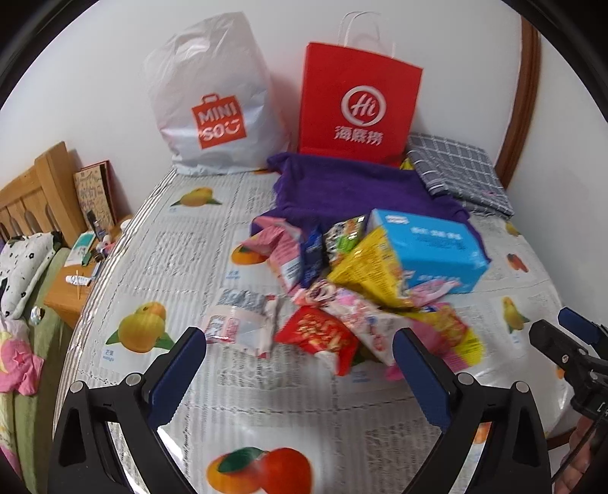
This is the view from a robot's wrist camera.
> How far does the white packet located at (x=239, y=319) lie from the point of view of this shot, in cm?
20.1 centimeters
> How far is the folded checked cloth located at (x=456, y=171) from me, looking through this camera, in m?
0.453 meters
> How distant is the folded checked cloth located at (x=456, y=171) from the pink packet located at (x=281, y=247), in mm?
508 millimeters
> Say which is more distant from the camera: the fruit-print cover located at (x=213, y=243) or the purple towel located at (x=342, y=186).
The purple towel
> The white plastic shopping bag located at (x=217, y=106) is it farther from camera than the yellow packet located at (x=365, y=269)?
Yes
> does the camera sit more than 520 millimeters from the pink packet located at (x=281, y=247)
No
